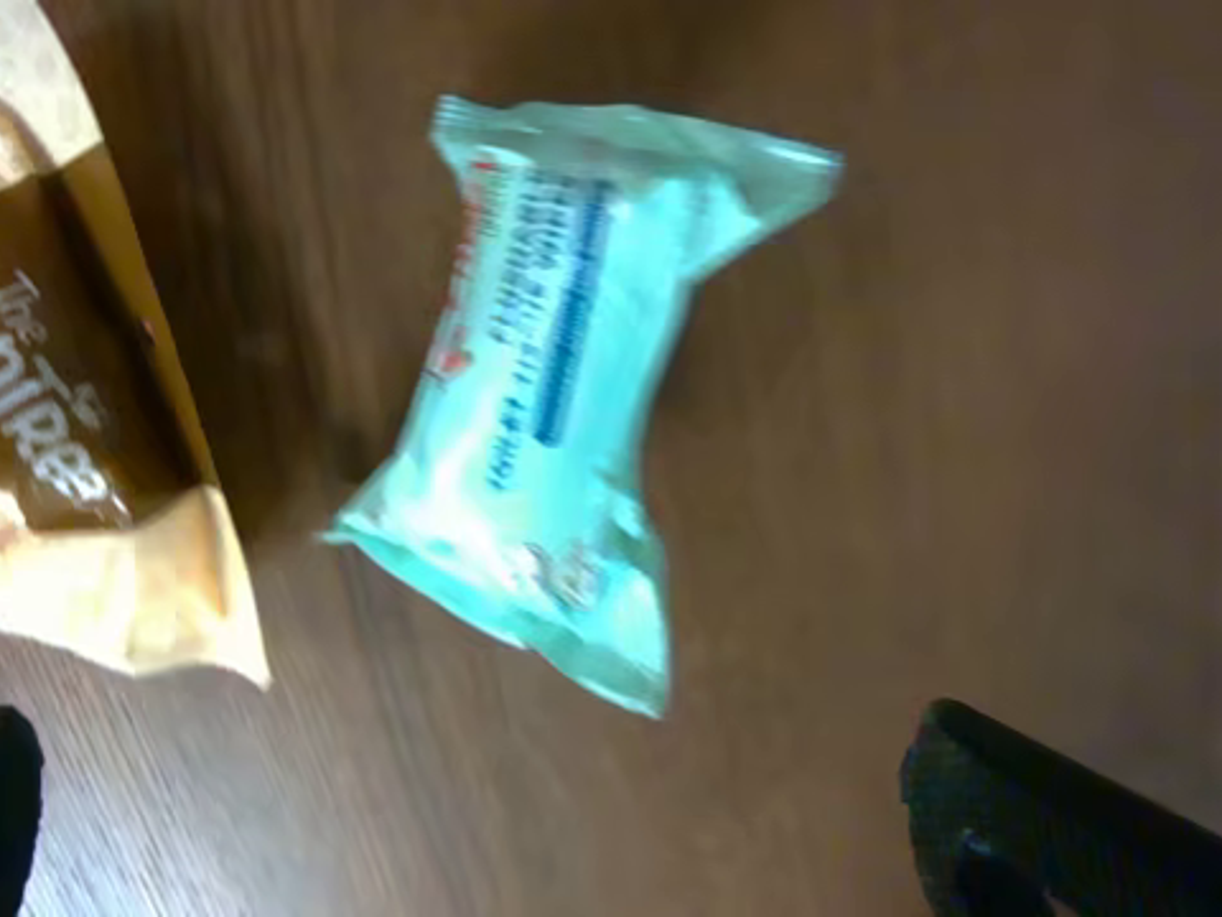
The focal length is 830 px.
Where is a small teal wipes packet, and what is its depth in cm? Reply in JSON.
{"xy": [622, 194], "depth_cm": 15.0}
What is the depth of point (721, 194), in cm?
15.0
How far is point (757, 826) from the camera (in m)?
0.26
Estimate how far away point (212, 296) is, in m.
0.19
